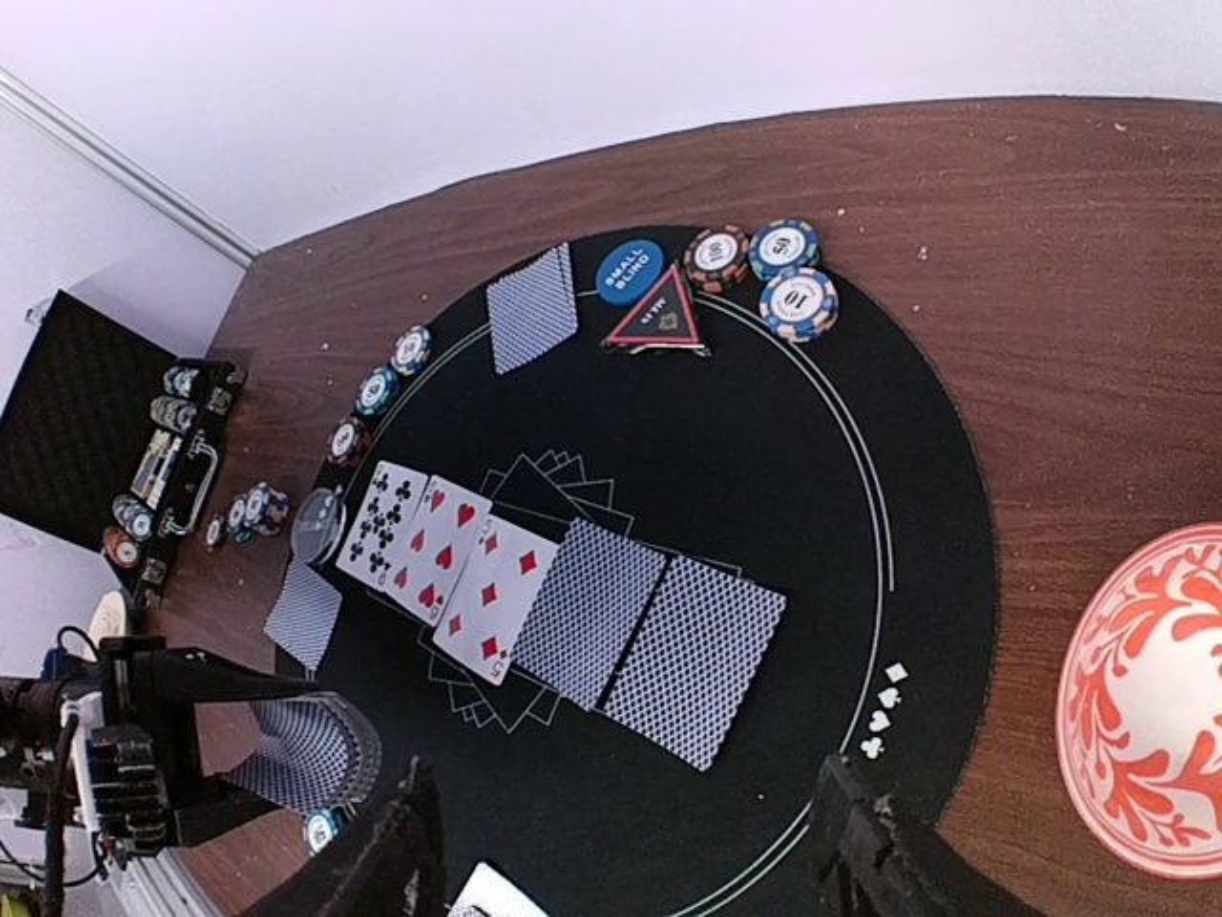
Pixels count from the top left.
Operator: Grasp planning: width of the blue disc located at (x=625, y=276)?
a. 9 centimetres b. 5 centimetres
Robot: b
Operator: What's the camera depth reading for the card located at (x=506, y=568)?
a. 57 centimetres b. 90 centimetres c. 35 centimetres d. 144 centimetres
Robot: c
Operator: Measure the card located at (x=506, y=568) for me, longest side.
a. 8 centimetres b. 12 centimetres
Robot: a
